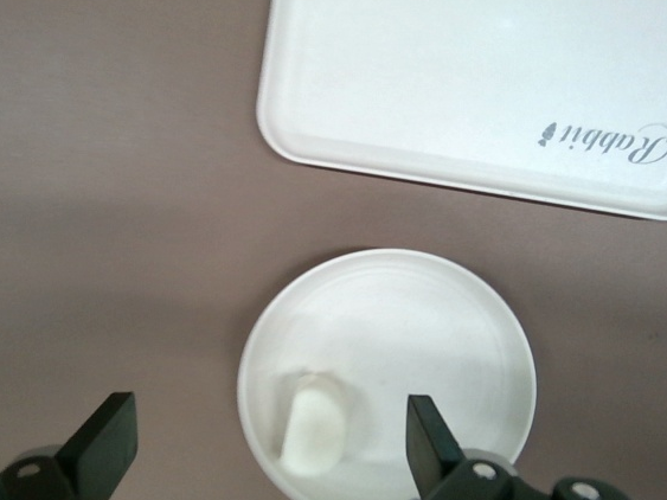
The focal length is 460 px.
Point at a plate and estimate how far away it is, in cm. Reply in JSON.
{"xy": [437, 338], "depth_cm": 32.1}
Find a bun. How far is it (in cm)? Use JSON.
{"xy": [313, 424], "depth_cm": 30.7}
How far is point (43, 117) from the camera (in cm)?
32.1
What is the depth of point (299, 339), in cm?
32.7
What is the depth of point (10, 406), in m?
0.35
